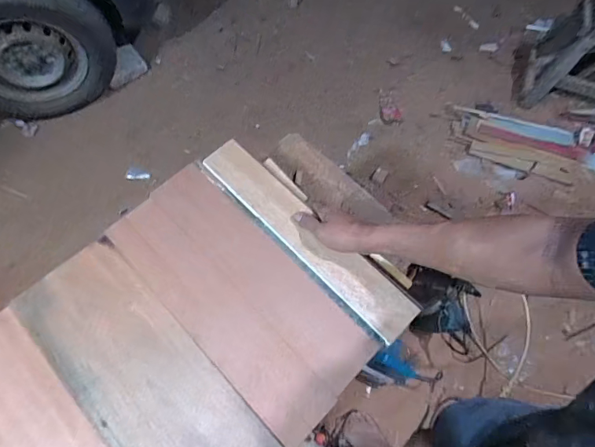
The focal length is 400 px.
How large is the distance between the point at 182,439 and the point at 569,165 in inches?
82.01

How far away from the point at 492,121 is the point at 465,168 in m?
0.335

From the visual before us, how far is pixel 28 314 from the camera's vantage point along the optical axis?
60.4 centimetres

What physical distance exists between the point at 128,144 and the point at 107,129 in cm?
10.7

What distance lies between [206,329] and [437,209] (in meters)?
1.400

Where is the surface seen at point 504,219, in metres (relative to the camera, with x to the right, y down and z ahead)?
(0.254, -0.005, 0.495)

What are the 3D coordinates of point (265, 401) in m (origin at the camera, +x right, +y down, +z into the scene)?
(-0.044, 0.247, 0.561)

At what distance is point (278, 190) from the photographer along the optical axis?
70.8cm

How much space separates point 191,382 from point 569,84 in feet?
8.762

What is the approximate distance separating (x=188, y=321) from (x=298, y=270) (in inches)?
7.24

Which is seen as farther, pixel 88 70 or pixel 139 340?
pixel 88 70

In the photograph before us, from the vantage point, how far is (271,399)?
562 millimetres

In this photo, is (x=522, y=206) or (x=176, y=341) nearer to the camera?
(x=176, y=341)

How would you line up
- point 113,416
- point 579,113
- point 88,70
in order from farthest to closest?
point 579,113 → point 88,70 → point 113,416

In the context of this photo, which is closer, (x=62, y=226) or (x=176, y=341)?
(x=176, y=341)

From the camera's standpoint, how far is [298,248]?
25.73 inches

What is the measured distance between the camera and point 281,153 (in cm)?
84.4

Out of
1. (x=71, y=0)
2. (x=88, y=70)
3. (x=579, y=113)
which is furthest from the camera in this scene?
(x=579, y=113)

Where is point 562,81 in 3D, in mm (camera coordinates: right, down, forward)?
(1530, -819, 2333)

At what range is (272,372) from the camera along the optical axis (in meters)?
0.576

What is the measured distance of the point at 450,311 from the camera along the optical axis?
1.327 meters

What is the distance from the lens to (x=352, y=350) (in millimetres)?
595

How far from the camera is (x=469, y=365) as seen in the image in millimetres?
1423
